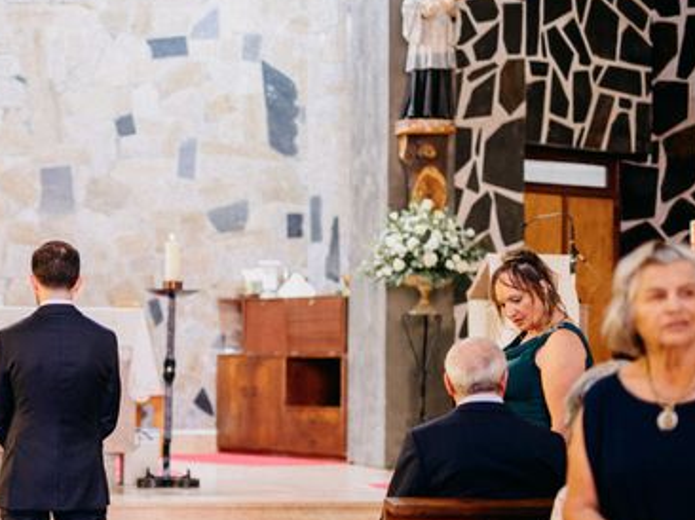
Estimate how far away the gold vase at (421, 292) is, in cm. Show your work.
Edge pixels: (420, 275), (420, 315)
True span ≈ 27.5 cm
Apparent span = 315 - 275 = 40 px
Focal length ≈ 1590 px
Distance from the camera = focal length × true span / apparent span = 1590 × 27.5 / 40 = 1093.1 cm
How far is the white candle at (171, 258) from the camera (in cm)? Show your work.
Edge pixels: (172, 233), (172, 283)
True span ≈ 29.0 cm
Apparent span = 283 - 233 = 50 px
Distance from the camera = focal length × true span / apparent span = 1590 × 29.0 / 50 = 922.2 cm
